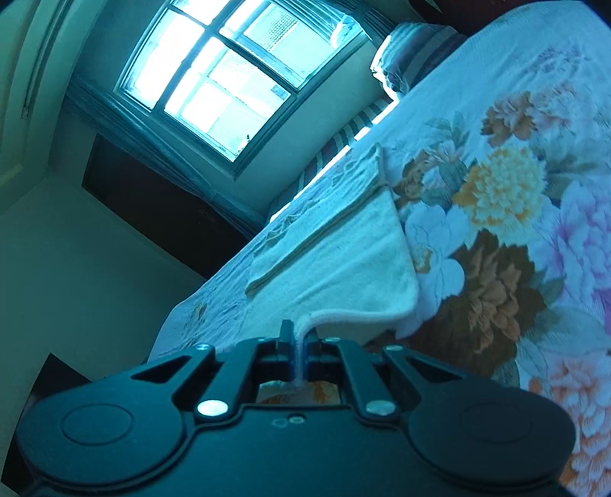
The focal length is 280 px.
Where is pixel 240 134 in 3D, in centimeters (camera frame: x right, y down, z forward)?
(-50.1, -105.7, 219.3)

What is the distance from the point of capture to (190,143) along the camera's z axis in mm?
2144

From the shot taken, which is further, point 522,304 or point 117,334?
point 117,334

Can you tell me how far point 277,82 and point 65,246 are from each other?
2.465m

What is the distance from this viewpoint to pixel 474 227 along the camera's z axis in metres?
0.238

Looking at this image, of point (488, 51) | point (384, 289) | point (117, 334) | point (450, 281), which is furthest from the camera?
point (117, 334)

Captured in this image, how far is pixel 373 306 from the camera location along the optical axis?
0.288 metres

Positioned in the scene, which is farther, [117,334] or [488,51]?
[117,334]

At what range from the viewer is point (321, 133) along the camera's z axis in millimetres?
2008

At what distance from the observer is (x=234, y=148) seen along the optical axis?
7.481 feet

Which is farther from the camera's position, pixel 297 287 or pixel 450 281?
pixel 297 287

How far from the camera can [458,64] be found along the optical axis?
16.58 inches

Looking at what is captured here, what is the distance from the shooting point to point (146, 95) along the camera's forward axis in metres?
1.914

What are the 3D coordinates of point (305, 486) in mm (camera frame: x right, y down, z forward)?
(1, 38, 38)

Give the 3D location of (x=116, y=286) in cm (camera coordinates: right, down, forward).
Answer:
(-178.6, 24.2, 234.8)

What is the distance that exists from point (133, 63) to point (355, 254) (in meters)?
2.581

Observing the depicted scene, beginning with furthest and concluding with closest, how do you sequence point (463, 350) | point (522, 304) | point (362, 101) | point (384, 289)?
point (362, 101) → point (384, 289) → point (463, 350) → point (522, 304)

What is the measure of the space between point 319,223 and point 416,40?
1214mm

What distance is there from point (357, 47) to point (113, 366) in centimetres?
316.4

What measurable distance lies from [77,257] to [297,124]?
238.0 centimetres

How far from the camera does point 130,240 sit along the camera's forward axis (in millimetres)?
2673

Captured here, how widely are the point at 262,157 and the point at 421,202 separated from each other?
204.8 centimetres

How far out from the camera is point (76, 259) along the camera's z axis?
7.036 feet
